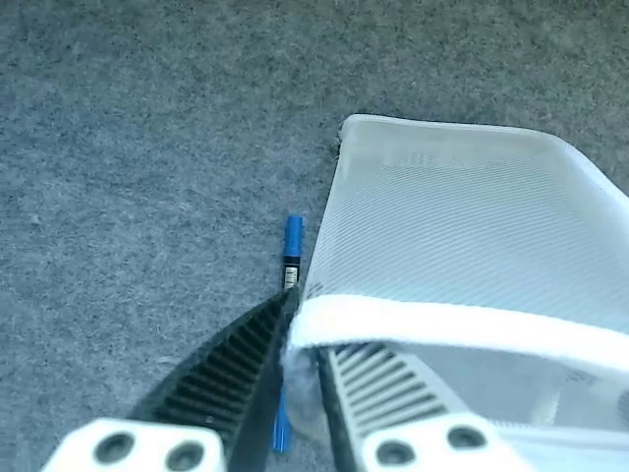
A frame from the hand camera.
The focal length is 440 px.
### Estimate the camera's range to the point at column 189, row 155. (in cm)
About 29.0 centimetres

### Can you see whether the point at column 350, row 312 or the point at column 67, row 192 is farther from the camera?
The point at column 67, row 192

### What's the distance to the point at column 112, row 228 from the camera position? (in cm)
About 28.4 centimetres

